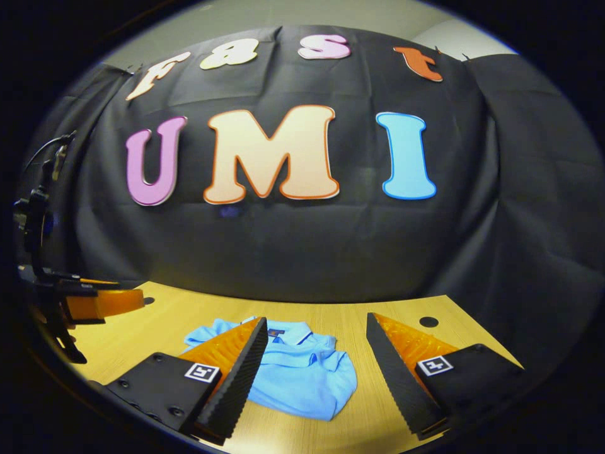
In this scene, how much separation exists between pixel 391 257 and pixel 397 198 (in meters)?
0.184

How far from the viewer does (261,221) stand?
500 mm

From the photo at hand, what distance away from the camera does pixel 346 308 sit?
495mm

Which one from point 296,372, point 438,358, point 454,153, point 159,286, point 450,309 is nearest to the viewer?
point 438,358

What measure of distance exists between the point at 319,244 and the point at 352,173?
0.729 ft

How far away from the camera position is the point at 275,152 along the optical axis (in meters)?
0.470

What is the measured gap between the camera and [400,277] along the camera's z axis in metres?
0.526

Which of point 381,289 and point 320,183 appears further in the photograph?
point 381,289

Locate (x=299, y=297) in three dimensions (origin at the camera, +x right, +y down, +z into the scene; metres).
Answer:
(-0.010, 0.229, 0.543)

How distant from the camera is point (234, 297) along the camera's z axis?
554 mm

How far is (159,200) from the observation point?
464 mm

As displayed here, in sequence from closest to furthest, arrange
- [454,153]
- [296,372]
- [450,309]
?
[296,372], [450,309], [454,153]

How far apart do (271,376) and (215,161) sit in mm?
551

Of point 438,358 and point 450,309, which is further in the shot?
point 450,309

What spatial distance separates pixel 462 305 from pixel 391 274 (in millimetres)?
418

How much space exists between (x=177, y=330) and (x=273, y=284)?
0.306 metres

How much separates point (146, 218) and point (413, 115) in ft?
2.921

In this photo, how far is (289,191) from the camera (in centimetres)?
48.6

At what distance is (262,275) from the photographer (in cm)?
53.1

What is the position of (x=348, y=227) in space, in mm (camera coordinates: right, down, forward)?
(117, 2, 502)

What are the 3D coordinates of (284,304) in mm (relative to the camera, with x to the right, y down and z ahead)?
(-53, 245, 522)

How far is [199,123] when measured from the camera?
44.6cm
